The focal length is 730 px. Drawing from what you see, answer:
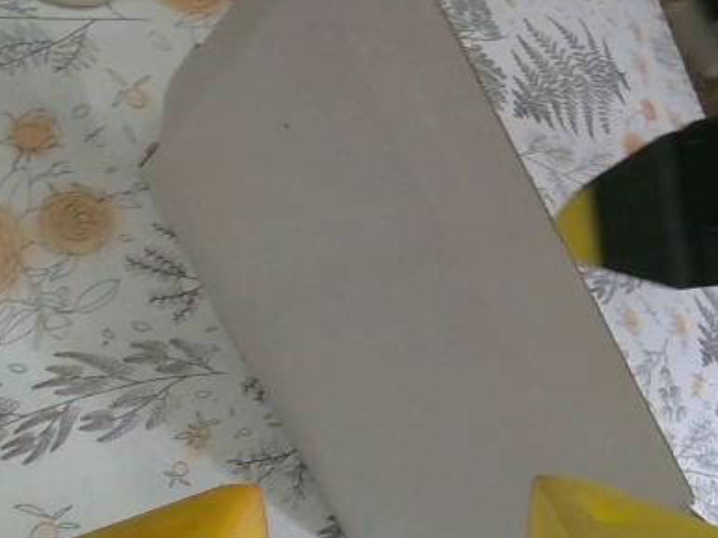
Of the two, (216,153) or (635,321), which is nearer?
(216,153)

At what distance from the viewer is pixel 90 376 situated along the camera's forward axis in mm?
276

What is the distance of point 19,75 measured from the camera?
292mm

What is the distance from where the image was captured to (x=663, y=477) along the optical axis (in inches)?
6.64

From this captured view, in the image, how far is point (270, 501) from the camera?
0.994ft

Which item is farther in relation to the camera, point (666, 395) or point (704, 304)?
point (704, 304)

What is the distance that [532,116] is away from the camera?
19.06 inches

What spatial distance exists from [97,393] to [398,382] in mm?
119

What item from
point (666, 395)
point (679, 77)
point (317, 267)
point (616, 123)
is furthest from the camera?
point (679, 77)

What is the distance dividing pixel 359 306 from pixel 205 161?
0.271ft

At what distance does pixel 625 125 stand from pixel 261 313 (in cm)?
38.5

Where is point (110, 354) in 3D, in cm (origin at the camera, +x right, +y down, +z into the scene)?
(-9.5, 3.3, 28.3)

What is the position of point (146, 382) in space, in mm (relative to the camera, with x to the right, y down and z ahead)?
(-83, 44, 288)

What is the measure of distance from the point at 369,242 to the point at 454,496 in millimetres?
90

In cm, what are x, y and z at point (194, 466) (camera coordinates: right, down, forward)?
(-6.5, 7.7, 28.9)

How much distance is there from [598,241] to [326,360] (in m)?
0.118

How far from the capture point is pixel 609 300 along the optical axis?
0.474 meters

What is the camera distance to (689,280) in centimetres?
26.6

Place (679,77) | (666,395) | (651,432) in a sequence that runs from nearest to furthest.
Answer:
(651,432), (666,395), (679,77)

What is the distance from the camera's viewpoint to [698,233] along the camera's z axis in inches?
10.41

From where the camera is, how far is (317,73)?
0.649 feet

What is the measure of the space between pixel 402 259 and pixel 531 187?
2.06 inches
